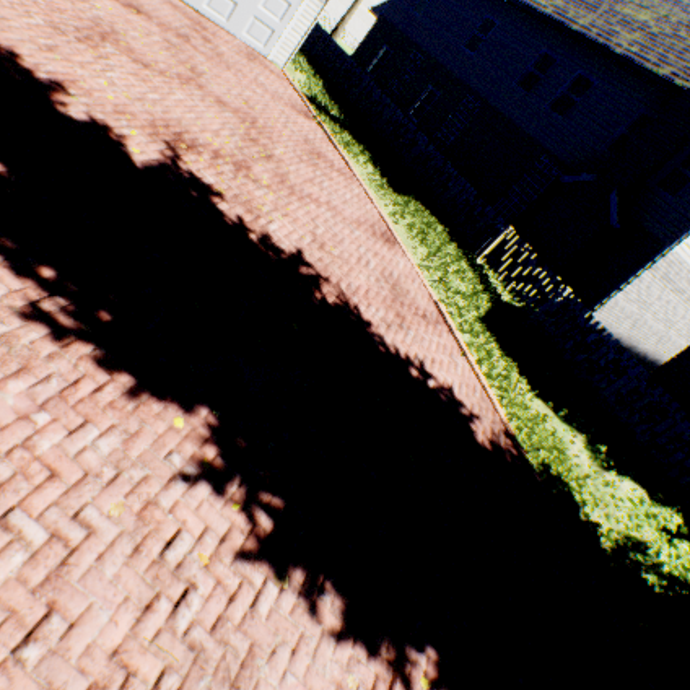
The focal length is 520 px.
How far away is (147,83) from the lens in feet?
28.3

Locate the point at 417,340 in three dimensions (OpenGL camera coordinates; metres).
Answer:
(1.26, 0.13, -9.53)

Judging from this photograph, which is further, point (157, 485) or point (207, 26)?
point (207, 26)

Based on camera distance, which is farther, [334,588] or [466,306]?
[466,306]

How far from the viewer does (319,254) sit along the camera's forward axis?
29.3ft

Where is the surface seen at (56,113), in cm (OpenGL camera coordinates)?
(-374, 300, -620)

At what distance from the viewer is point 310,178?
1113cm

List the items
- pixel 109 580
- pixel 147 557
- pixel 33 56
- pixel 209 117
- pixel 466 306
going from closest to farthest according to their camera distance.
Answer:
1. pixel 109 580
2. pixel 147 557
3. pixel 33 56
4. pixel 209 117
5. pixel 466 306

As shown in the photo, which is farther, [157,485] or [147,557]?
[157,485]

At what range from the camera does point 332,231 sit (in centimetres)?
995

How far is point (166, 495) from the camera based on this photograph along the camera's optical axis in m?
4.38

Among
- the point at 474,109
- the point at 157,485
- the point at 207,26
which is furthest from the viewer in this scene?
the point at 474,109

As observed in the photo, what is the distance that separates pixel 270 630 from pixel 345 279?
5.84 meters

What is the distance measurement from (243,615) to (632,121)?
18.1 meters

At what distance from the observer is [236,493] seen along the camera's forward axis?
16.0ft

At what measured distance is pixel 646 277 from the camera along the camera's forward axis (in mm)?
15850

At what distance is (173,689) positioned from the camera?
3671 mm

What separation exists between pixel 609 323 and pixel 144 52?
15350mm

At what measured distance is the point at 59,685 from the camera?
3.22m

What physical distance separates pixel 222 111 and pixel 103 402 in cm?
790

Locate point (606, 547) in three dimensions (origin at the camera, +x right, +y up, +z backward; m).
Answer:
(4.51, -3.46, -9.86)

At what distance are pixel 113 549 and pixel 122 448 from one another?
80cm

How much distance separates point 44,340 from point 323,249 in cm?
557
